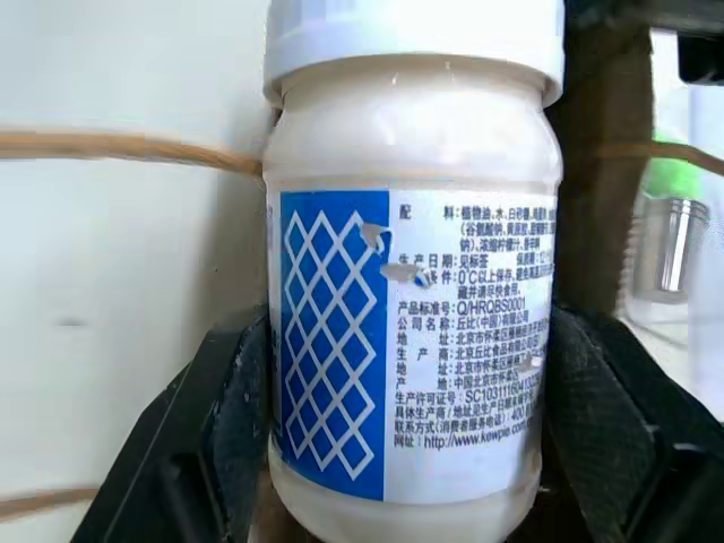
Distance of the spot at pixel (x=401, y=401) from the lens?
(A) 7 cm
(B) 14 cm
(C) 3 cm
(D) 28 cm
(A)
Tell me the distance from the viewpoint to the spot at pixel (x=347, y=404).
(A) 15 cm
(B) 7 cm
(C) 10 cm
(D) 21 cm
(B)
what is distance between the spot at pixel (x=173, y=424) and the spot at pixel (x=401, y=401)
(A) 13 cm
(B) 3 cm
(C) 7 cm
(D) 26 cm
(B)
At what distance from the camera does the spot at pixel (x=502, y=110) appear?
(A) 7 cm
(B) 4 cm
(A)
